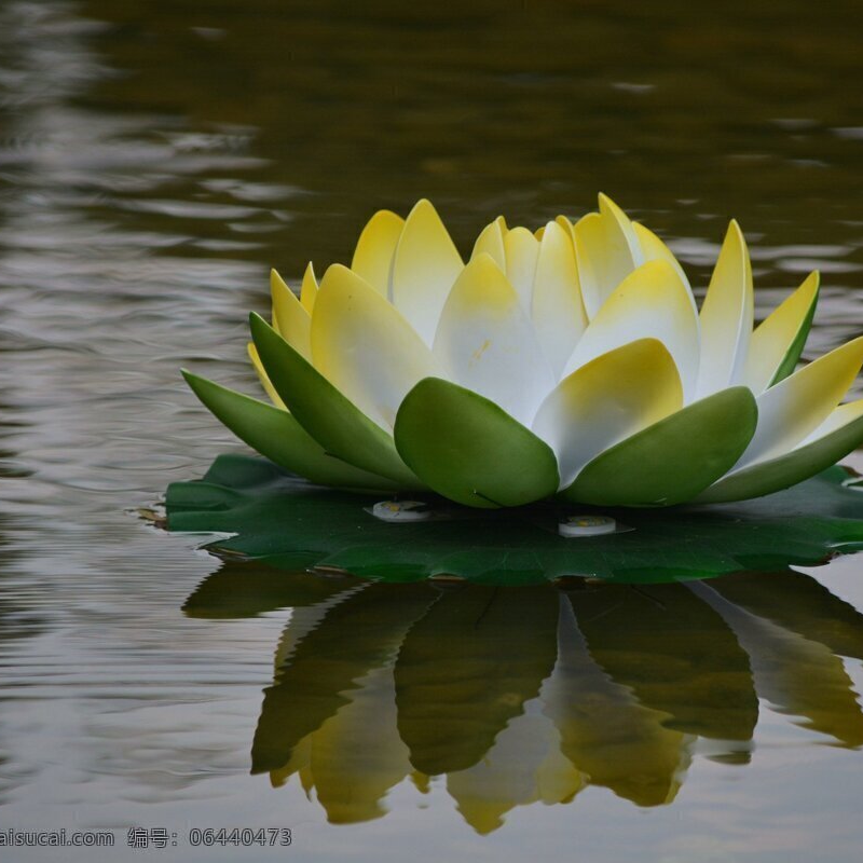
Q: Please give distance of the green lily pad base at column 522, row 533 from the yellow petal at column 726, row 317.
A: ~0.8 ft.
